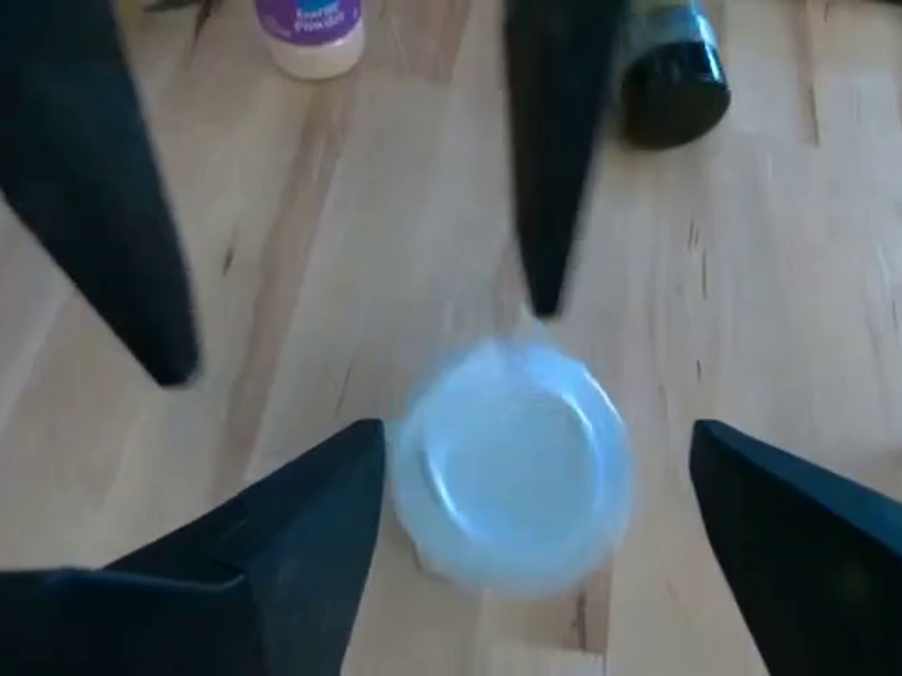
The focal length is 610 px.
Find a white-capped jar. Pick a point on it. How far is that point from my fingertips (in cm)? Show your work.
Where the fingertips would meet: at (541, 443), depth ~ 10.9 cm
White-capped jar: at (331, 46), depth ~ 26.8 cm
Ahead = object depth - fingertip depth = 26.8 - 10.9 = 15.9 cm
Right of the fingertips ~ -7.8 cm
Down from the fingertips ~ -14.9 cm
Straight-line distance = sqrt(ahead**2 + right**2 + down**2) = sqrt(15.9**2 + (-7.8)**2 + (-14.9)**2) = 23.1 cm
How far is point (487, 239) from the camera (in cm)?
25.6
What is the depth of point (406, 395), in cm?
22.7
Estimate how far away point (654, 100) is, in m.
0.25
